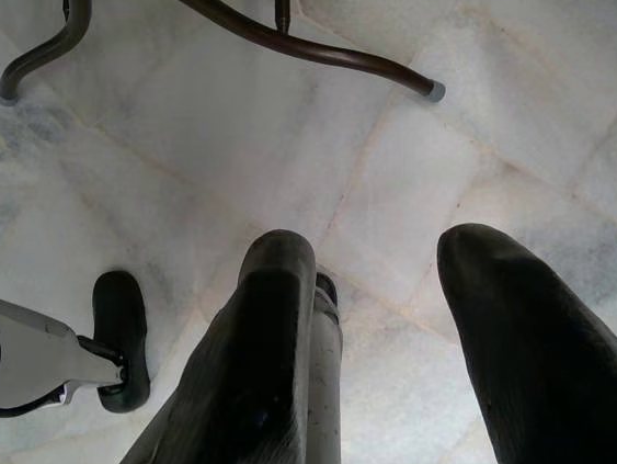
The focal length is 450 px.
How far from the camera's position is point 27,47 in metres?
0.67

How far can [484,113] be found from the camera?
615 millimetres

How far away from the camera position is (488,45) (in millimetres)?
614

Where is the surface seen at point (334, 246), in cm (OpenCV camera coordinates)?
(3.8, 2.0, 62.8)

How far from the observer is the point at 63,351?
434mm

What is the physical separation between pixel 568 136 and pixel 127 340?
2.196 ft

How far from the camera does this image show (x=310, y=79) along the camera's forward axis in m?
0.63

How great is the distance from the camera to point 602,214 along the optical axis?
607mm

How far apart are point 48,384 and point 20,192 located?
1.206 feet

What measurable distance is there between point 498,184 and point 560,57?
19.8cm

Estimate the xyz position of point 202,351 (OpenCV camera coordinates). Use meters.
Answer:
(-0.017, 0.020, 0.073)

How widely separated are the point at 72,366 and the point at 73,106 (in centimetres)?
39.3

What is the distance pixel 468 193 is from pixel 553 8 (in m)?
0.29

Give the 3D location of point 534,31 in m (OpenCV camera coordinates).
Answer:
(0.317, -0.282, 0.610)

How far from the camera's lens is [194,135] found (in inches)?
25.33

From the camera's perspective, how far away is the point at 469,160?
0.62 metres

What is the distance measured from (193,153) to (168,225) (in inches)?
4.34

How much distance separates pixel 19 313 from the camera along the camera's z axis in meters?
0.38
